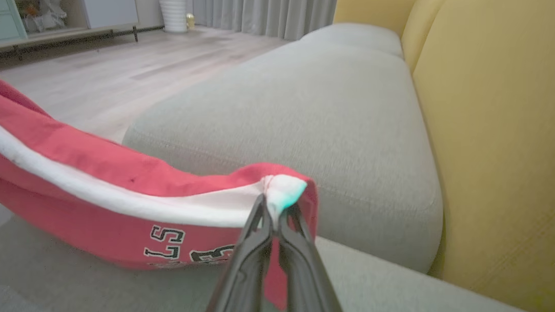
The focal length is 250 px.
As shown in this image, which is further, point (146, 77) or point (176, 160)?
point (146, 77)

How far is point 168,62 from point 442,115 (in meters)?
1.98

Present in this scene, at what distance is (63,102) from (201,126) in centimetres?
127.6

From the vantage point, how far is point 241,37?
327.0 cm

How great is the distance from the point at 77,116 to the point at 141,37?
1.96 m

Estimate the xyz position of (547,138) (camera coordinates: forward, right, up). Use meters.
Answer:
(0.245, 0.267, 0.018)

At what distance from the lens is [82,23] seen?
2046 mm

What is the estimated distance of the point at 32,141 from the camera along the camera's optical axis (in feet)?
0.48

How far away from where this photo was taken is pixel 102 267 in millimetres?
168

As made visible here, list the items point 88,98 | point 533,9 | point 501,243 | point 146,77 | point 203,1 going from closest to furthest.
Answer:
point 501,243
point 533,9
point 88,98
point 146,77
point 203,1

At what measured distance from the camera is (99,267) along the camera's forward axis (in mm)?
167

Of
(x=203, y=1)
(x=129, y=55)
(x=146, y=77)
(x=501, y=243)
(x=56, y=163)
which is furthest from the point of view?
(x=203, y=1)

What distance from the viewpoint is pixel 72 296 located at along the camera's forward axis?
146mm

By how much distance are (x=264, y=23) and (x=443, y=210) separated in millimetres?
3636

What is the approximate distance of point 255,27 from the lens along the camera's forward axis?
353.4cm

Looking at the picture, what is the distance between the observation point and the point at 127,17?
7.637 feet

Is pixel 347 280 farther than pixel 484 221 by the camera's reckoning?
No

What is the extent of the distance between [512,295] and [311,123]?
34.8 centimetres

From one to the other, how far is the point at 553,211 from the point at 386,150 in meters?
0.21

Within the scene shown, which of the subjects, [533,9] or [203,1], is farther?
[203,1]

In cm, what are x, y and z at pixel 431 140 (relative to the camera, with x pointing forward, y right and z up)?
(56.3, 33.9, 3.3)

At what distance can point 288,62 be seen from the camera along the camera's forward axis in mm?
757

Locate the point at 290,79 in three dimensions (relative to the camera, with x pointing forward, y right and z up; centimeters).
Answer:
(61.8, 3.1, 17.9)
